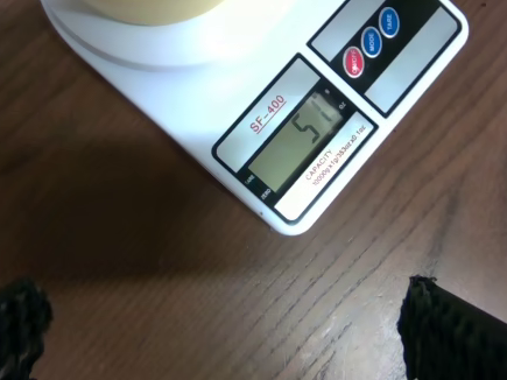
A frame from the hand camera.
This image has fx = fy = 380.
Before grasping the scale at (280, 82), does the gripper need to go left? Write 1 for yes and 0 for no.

0

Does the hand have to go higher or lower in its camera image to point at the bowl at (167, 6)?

Up, in the image.

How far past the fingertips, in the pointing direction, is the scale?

12cm from the fingertips.

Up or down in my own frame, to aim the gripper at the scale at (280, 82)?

Shift up.

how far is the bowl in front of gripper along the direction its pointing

9cm more.

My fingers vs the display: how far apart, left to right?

I'd say 4cm right.

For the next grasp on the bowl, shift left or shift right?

For the bowl, it's left.

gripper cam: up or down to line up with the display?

Up, as the camera sees it.

